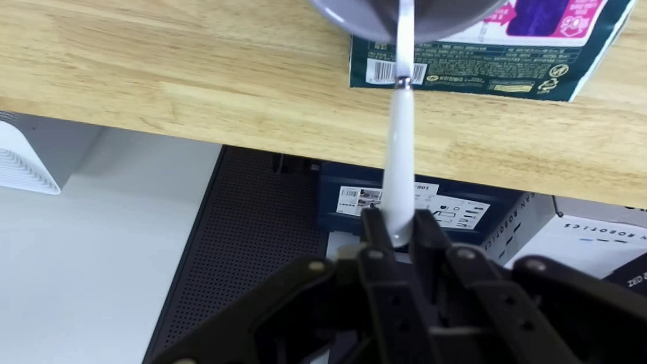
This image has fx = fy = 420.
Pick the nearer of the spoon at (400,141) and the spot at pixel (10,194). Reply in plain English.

The spoon at (400,141) is nearer the lens.

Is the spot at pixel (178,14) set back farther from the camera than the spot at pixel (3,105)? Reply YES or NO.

NO.

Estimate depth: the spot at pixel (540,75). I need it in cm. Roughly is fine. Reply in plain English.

28 cm, roughly.

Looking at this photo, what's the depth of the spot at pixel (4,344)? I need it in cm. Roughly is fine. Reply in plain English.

Approximately 79 cm.

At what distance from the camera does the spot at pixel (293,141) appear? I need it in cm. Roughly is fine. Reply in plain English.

The depth is 40 cm.

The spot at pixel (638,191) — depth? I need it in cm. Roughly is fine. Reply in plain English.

Approximately 40 cm.

